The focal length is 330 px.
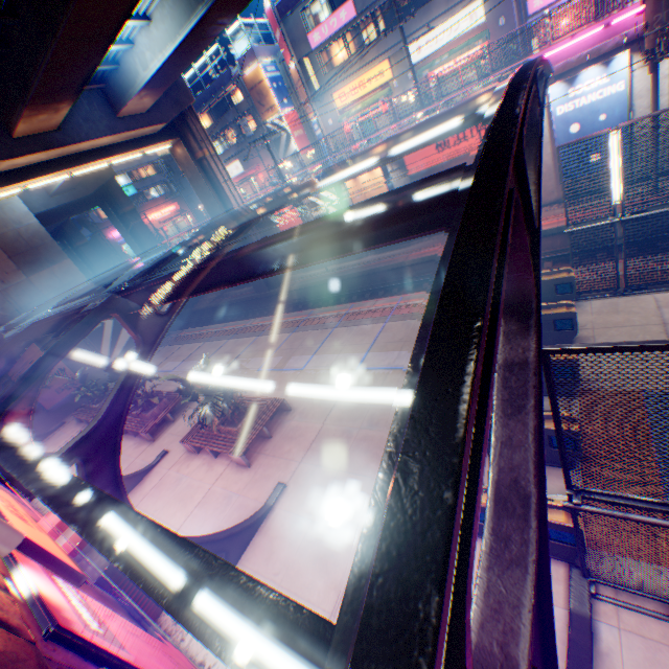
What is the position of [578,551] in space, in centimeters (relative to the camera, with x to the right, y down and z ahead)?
(372, 330, 509)

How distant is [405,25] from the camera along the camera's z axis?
24672 millimetres

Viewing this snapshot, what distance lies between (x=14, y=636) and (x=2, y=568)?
8.03ft

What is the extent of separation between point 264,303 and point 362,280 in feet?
33.8

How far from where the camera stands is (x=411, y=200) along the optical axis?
3.02 metres

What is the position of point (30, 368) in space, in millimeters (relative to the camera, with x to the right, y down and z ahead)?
(-5131, 574, 5652)

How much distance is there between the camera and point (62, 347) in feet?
19.7

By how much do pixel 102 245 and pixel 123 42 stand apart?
38575mm

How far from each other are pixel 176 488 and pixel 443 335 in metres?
13.4

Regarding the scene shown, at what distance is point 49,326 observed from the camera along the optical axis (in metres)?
10.5

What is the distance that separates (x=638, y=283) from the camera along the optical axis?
10602 millimetres

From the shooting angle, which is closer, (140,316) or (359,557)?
(359,557)

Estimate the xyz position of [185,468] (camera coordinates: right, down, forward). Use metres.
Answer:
(-5.67, 5.11, 12.73)

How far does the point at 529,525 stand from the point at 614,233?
11.3 metres

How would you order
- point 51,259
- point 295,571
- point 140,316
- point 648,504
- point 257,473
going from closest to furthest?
point 648,504
point 140,316
point 295,571
point 257,473
point 51,259

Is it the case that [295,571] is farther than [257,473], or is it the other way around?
[257,473]

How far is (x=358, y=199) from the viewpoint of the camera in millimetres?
22156

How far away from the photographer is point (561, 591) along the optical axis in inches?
217

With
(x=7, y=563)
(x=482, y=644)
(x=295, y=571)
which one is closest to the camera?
(x=482, y=644)

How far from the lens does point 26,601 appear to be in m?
3.99

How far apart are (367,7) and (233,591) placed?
3491cm

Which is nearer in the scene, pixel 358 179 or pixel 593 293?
pixel 593 293

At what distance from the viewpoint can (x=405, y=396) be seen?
4.25 feet
